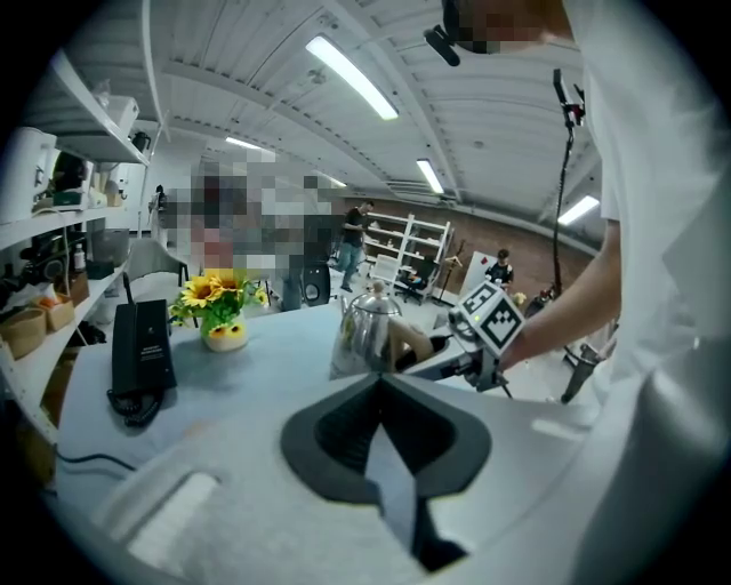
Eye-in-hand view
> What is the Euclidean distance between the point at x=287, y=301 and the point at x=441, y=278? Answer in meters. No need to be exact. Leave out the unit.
3.6
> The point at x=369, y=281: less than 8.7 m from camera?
Yes
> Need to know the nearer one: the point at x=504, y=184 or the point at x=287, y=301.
point at x=287, y=301
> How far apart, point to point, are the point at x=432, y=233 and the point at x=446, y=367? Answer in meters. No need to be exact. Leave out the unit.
4.7
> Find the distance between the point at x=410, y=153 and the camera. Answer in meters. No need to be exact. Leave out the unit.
2.7
